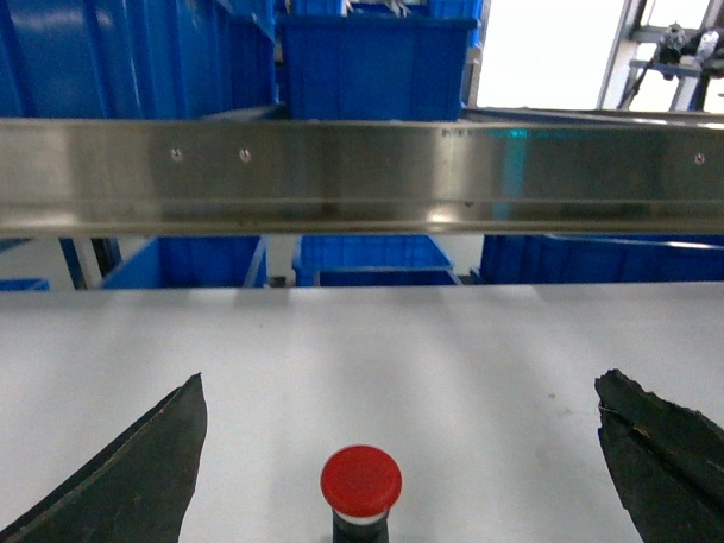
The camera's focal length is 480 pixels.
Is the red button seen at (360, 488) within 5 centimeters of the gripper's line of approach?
no

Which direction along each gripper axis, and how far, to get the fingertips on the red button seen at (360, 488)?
left: 0.6 centimeters; down: 12.1 centimeters; forward: 7.2 centimeters

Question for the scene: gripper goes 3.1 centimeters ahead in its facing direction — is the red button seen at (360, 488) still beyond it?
yes

